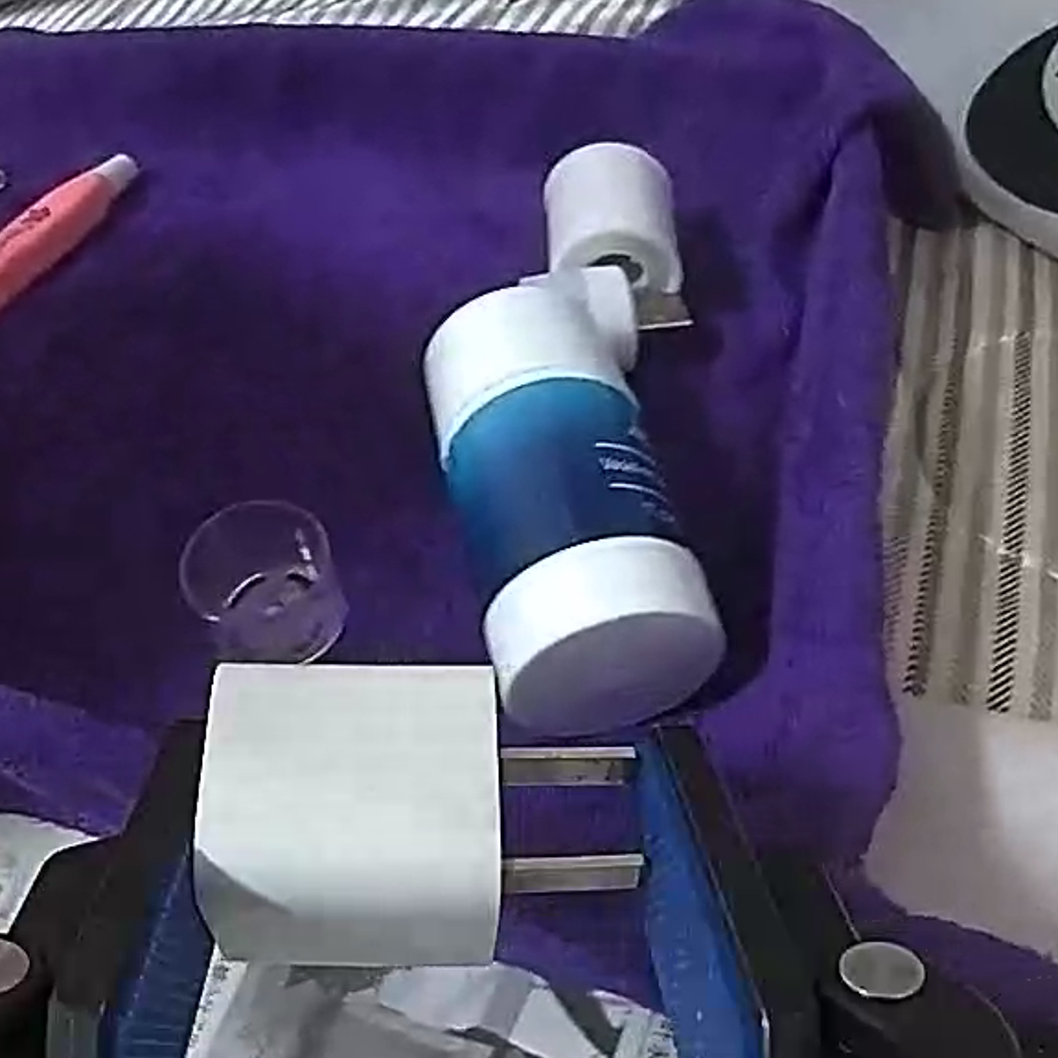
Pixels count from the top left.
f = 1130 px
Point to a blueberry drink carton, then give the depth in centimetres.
Can't see any blueberry drink carton.

